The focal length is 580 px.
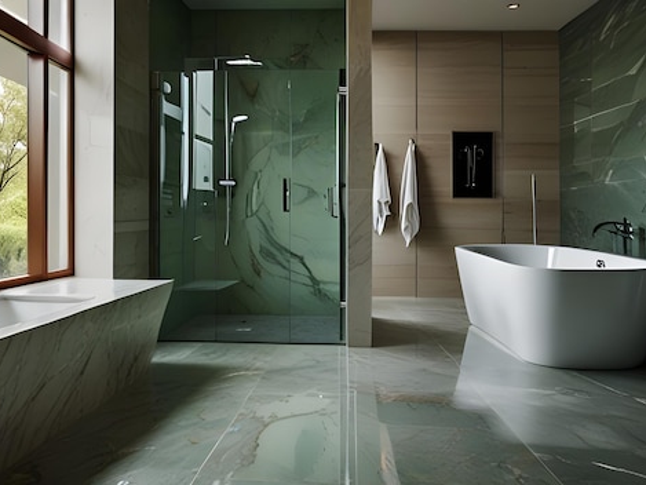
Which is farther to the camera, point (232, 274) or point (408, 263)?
point (408, 263)

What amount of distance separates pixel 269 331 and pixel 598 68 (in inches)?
147

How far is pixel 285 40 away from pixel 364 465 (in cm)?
448

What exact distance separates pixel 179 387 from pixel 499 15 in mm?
4739

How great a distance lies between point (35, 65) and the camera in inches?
136

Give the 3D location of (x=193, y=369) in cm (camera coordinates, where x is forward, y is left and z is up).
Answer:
(347, 78, -76)

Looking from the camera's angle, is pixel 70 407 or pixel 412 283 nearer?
pixel 70 407

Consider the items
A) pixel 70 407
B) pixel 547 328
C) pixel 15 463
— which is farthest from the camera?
pixel 547 328

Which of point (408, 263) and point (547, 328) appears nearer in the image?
point (547, 328)

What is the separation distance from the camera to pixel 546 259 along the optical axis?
5.13 m

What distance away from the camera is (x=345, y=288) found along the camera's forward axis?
4229 mm

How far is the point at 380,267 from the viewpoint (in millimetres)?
6323

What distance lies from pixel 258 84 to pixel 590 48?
3242 millimetres

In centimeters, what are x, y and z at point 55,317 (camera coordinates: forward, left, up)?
(211, 99, -28)

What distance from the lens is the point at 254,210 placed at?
4.30 m

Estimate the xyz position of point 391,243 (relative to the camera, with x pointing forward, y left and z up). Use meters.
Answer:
(6.32, -0.73, -0.01)

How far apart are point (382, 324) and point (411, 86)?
2688 millimetres

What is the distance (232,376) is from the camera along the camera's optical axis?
3.32 m

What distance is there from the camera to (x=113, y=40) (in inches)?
150

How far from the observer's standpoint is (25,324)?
1.96m

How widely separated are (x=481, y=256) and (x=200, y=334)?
2.16 m

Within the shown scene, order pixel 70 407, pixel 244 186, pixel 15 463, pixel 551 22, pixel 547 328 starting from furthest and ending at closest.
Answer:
pixel 551 22 → pixel 244 186 → pixel 547 328 → pixel 70 407 → pixel 15 463

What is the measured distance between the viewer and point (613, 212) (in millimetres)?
4984
